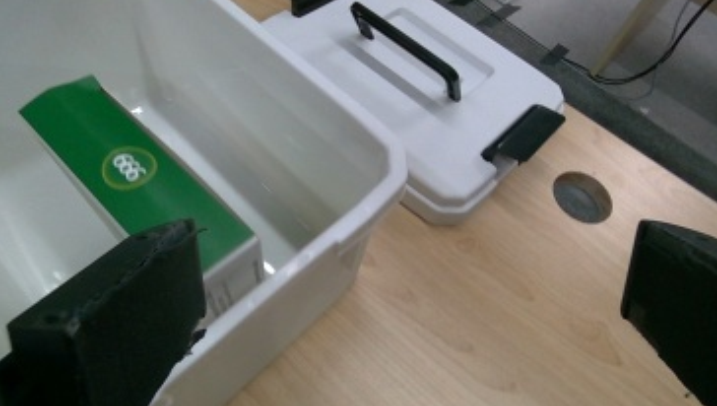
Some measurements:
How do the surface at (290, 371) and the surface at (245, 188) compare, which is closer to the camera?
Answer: the surface at (290, 371)
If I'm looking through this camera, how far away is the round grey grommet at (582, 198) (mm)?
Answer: 340 millimeters
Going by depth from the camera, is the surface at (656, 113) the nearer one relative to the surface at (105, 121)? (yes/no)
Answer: no
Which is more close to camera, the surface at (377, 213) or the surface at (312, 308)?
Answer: the surface at (377, 213)
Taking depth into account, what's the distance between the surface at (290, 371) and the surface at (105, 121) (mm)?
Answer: 167 millimeters
